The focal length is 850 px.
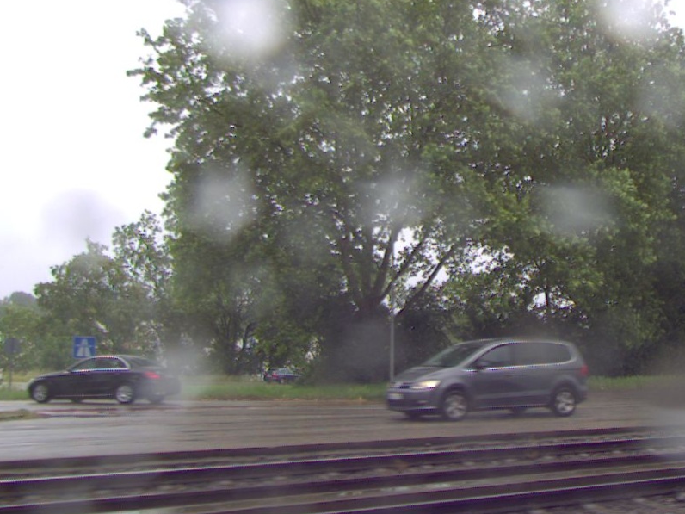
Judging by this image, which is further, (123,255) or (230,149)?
(123,255)

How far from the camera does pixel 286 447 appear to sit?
1104 centimetres

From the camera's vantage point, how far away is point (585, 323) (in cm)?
3773

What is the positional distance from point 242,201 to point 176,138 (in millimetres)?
3394

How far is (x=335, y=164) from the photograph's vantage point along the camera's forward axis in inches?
1153

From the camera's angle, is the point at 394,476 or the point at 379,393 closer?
the point at 394,476

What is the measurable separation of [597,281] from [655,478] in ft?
79.9

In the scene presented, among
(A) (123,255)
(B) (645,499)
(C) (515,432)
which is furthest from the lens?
(A) (123,255)

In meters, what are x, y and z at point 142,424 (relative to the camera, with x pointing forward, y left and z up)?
(15.52, 3.60, -2.91)

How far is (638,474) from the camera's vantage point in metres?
9.26

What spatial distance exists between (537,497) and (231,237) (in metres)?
24.8

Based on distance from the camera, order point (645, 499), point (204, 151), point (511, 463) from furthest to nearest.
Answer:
point (204, 151) → point (511, 463) → point (645, 499)

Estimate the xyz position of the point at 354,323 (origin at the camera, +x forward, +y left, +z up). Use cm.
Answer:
(3417, -53, -257)

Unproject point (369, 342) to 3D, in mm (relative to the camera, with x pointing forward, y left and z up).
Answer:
(34358, -1135, -3354)

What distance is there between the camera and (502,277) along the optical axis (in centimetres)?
4573

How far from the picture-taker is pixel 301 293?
3571 cm

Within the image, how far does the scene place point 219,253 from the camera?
3364 centimetres

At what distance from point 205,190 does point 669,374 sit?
1973cm

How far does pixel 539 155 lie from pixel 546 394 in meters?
16.2

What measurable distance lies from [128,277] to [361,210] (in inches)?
2033

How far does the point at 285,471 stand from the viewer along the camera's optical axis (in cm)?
981

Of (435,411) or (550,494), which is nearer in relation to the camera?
(550,494)

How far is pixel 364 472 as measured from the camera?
8.84 metres
